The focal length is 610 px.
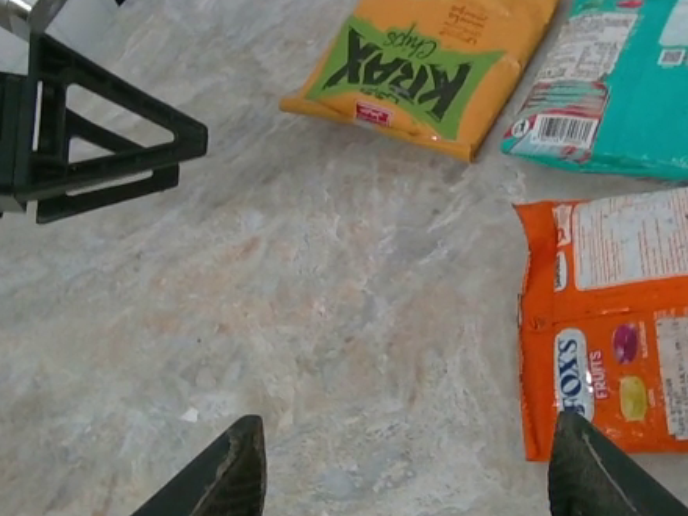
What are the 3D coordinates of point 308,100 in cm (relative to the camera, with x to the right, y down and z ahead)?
(-2.5, -11.2, 43.6)

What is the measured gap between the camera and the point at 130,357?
0.423 metres

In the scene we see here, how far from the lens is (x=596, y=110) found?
0.323m

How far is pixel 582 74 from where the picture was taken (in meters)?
0.337

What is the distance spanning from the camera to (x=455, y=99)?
15.39 inches

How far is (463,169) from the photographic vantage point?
0.380 metres

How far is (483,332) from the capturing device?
1.035ft

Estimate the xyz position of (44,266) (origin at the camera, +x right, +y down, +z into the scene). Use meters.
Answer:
(-0.246, 0.006, 0.526)

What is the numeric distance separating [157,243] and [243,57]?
0.209 meters

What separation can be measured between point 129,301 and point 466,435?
273 mm

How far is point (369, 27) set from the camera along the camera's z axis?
435 mm

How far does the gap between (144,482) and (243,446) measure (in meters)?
0.311

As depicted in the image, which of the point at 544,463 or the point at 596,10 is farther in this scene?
the point at 596,10

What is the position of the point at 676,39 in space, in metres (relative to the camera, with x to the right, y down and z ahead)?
(0.184, -0.121, 0.318)

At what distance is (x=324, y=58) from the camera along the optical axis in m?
0.450

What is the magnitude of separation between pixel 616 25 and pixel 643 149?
0.093 metres

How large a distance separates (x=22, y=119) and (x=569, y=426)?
23.7 centimetres

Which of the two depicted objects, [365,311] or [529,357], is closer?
[529,357]

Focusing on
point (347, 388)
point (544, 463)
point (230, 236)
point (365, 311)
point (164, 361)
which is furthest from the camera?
point (230, 236)

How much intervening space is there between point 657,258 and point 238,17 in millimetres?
503

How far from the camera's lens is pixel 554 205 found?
32.0 cm

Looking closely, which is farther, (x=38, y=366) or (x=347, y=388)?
(x=38, y=366)

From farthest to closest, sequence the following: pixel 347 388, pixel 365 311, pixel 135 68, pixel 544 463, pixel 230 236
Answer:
pixel 135 68, pixel 230 236, pixel 365 311, pixel 347 388, pixel 544 463
